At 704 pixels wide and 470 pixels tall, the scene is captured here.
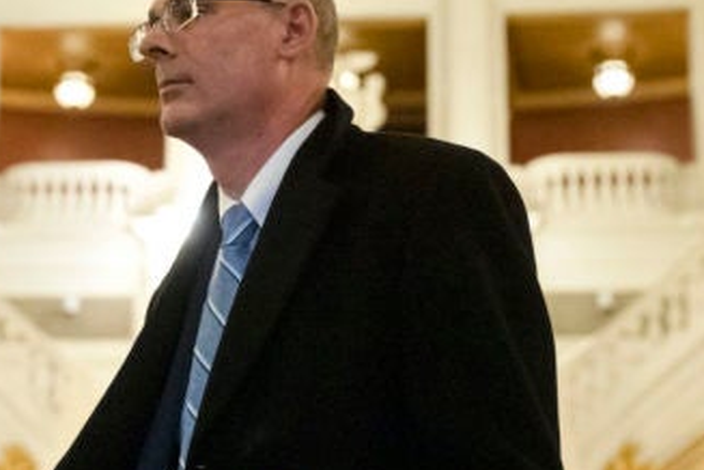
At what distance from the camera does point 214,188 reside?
2.03m

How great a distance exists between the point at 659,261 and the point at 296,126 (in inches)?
642

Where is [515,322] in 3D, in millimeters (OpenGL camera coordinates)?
(147, -79, -1639)

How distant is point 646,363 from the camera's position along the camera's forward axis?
14.0 meters

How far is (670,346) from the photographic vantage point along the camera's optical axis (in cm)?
1384

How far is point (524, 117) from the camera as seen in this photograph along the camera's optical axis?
74.3ft

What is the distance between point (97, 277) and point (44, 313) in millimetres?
701

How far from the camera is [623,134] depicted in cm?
2214

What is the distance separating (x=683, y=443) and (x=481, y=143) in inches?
208

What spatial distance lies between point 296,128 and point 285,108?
23mm

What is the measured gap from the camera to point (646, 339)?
1420 cm

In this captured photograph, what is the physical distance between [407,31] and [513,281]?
1877 centimetres

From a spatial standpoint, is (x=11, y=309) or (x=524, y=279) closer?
(x=524, y=279)

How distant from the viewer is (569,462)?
44.6 feet

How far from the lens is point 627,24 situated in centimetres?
2011

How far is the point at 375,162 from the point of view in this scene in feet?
5.89

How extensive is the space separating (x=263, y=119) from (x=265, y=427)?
407 millimetres

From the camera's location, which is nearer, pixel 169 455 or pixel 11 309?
pixel 169 455

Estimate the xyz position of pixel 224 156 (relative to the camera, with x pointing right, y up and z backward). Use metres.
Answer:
(-0.13, 0.08, -1.90)

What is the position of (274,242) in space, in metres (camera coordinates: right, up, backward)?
(-0.07, -0.01, -1.72)
